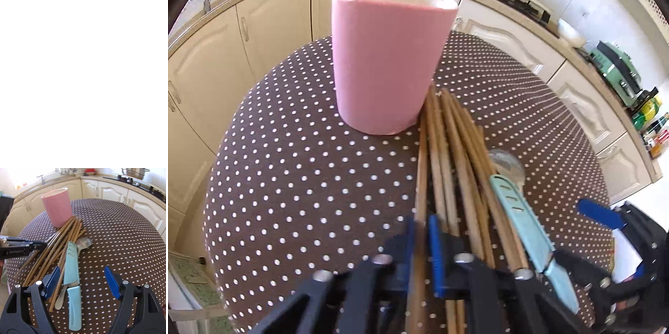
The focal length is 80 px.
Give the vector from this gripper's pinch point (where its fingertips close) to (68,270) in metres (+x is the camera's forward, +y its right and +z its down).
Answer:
(0.013, -0.028, 0.008)

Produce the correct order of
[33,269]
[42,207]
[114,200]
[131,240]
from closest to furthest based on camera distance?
[33,269]
[131,240]
[114,200]
[42,207]

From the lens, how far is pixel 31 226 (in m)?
0.268

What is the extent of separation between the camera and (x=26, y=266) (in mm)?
170

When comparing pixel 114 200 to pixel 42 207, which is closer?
pixel 114 200

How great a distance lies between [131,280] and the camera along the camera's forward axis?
13.7 cm

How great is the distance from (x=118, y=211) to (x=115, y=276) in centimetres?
29.8

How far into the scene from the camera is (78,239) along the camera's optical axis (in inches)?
7.75

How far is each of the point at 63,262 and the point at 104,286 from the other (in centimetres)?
9.8

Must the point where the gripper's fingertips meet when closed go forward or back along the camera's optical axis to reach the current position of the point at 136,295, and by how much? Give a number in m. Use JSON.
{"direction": "back", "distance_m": 0.071}

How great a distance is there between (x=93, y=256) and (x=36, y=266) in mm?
140

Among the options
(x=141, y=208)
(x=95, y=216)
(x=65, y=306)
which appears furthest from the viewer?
(x=141, y=208)

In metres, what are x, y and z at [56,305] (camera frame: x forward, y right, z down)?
(0.122, -0.051, 0.109)

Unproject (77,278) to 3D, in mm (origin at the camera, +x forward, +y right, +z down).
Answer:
(137, -10, 50)

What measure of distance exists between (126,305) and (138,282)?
12.5cm

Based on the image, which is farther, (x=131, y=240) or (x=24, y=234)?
(x=24, y=234)

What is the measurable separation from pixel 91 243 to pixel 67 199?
0.144 m

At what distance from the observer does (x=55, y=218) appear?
0.230m

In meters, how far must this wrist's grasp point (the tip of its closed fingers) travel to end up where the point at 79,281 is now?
0.038

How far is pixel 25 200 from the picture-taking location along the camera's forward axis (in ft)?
2.186

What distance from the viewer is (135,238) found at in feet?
0.641

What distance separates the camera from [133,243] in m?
0.188

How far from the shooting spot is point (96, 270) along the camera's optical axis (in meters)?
0.159

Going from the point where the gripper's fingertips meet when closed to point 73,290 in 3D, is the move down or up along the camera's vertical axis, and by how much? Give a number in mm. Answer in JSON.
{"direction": "down", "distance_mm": 36}

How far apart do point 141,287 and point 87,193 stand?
1.257 metres

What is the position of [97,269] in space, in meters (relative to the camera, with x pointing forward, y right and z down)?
(0.159, 0.031, 0.040)

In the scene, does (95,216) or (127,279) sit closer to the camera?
(127,279)
